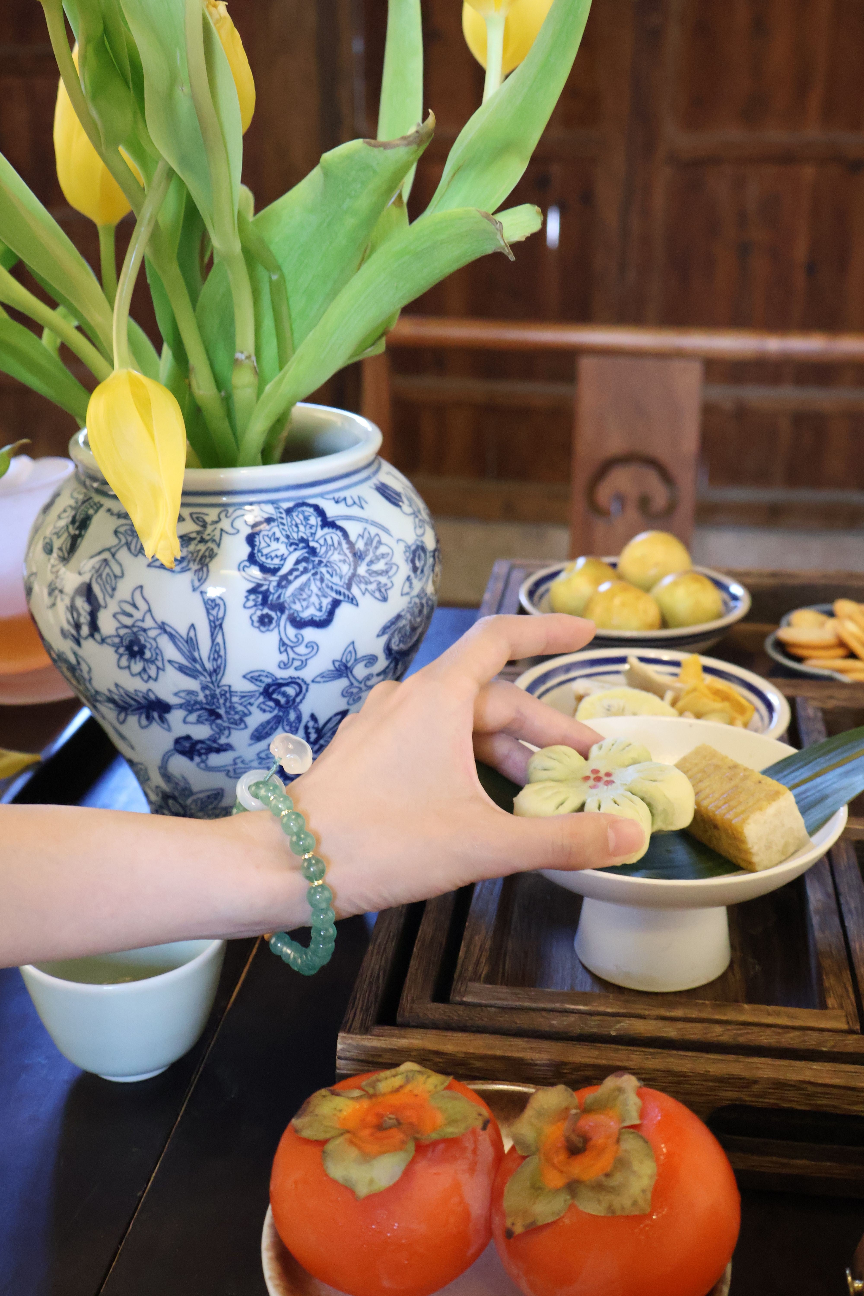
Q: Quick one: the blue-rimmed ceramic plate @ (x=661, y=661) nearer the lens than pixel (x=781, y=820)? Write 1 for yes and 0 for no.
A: 0
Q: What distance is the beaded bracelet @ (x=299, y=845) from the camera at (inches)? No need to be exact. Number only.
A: 26
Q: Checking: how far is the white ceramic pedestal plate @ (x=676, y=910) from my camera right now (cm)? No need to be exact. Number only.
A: 70
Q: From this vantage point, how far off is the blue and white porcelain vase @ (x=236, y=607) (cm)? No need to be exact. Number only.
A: 76
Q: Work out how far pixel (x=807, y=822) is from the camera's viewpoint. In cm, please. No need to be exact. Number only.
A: 72
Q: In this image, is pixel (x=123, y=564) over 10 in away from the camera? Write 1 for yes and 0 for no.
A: 1
